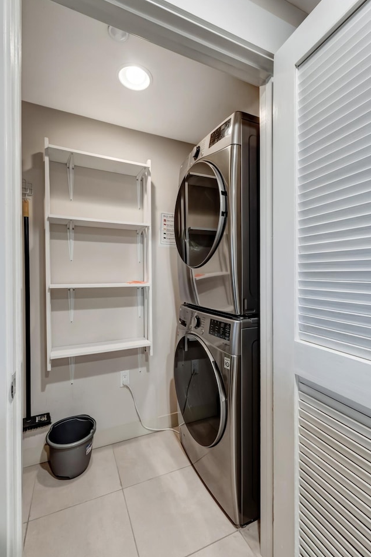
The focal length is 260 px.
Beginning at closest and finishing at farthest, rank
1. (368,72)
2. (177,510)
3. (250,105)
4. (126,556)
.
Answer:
(368,72) → (126,556) → (177,510) → (250,105)

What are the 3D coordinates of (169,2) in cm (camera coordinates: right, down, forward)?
(-5, -90, 83)

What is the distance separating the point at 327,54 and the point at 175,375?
181 cm

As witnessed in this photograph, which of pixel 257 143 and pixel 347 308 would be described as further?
pixel 257 143

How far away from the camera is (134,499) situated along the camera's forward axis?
1.43 metres

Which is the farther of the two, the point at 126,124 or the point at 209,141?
the point at 126,124

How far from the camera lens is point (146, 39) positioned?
93cm

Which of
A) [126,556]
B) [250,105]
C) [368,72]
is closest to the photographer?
[368,72]

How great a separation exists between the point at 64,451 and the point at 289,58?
86.7 inches

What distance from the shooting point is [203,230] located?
1.42m

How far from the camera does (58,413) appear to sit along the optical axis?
1.76 m

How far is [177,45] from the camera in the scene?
0.95 metres

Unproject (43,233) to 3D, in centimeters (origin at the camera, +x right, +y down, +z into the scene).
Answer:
(-94, -30, 169)

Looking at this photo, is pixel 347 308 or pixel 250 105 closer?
pixel 347 308

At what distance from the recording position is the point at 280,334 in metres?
0.98

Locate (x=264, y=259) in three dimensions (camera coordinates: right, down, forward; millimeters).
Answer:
(339, -83, 1091)

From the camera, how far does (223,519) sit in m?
1.32

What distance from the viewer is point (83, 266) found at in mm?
1834

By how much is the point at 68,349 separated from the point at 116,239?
0.84 meters

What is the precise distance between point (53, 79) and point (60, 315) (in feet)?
4.66

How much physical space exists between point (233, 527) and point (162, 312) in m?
1.33

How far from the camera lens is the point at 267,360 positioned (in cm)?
109

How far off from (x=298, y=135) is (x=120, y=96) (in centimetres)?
123
